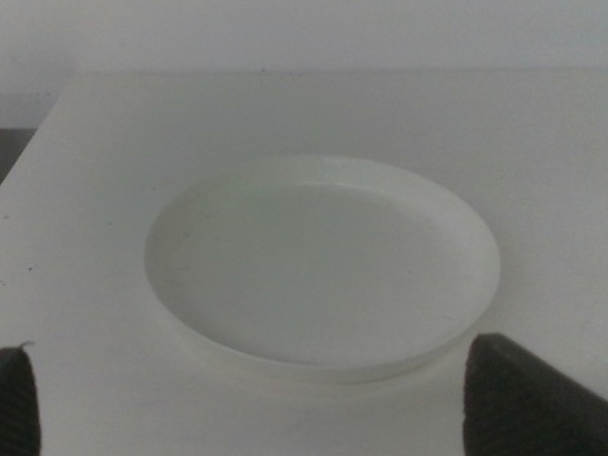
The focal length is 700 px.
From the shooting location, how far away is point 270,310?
358 mm

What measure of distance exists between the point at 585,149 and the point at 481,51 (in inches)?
5.77

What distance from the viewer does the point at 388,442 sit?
11.68 inches

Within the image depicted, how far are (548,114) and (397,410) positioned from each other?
0.320 m

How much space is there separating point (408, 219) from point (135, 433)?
209 millimetres

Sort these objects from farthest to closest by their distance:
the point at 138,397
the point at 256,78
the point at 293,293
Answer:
the point at 256,78
the point at 293,293
the point at 138,397

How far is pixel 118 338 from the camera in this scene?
1.111ft

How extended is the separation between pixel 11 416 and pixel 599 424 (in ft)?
0.263

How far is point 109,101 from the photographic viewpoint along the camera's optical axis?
0.566 metres

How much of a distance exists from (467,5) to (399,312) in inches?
12.81

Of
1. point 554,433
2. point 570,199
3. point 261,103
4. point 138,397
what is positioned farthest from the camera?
point 261,103

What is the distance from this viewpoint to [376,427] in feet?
0.991

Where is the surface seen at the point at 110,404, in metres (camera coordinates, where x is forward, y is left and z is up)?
(0.306, 0.085, -0.078)

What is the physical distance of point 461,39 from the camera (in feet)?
1.965

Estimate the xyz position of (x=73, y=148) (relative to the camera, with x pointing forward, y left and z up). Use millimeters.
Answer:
(501, 169, 59)

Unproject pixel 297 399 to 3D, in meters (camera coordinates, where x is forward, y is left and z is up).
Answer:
(0.313, 0.003, -0.075)

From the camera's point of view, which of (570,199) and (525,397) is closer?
(525,397)

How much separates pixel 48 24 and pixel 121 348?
1.181 ft

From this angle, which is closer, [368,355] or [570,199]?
[368,355]

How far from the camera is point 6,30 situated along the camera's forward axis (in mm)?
579

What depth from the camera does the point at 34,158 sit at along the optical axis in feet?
1.601

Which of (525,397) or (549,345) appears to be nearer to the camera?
(525,397)

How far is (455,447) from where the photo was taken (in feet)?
0.971
